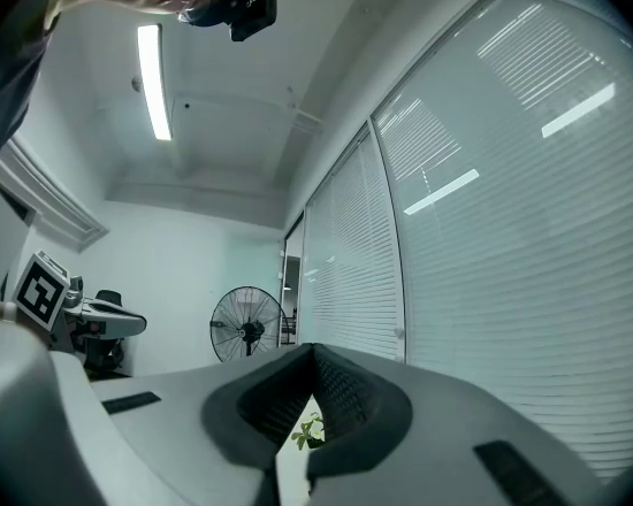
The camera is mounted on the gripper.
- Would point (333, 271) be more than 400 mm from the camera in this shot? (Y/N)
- Y
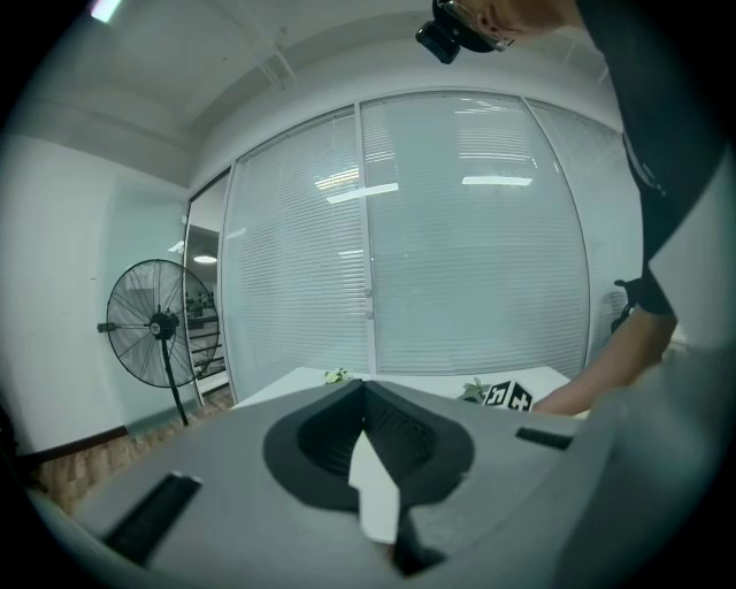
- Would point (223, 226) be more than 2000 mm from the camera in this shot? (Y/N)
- N
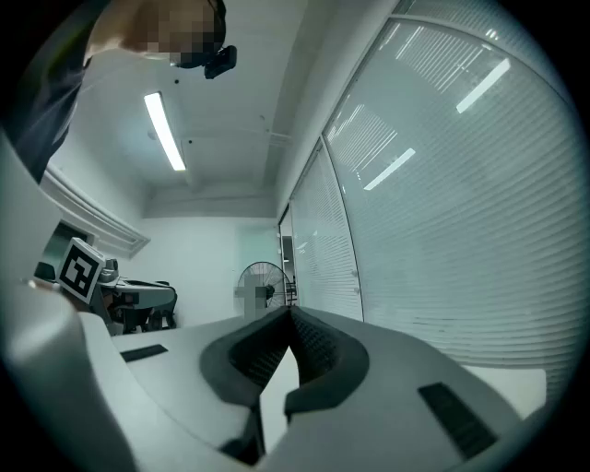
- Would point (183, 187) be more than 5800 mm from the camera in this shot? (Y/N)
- N
